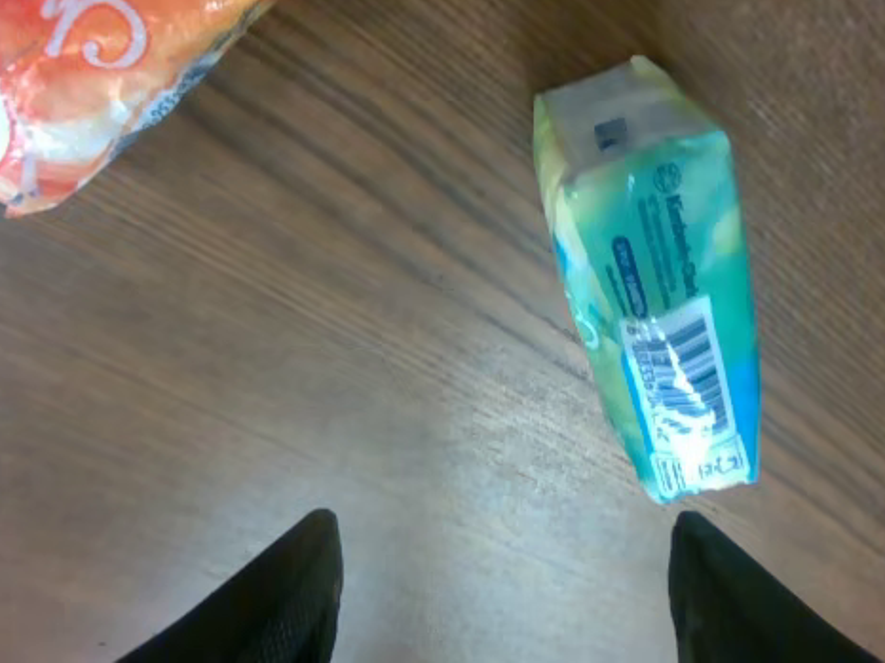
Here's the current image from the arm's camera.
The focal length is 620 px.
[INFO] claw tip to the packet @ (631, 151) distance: 6.2 cm
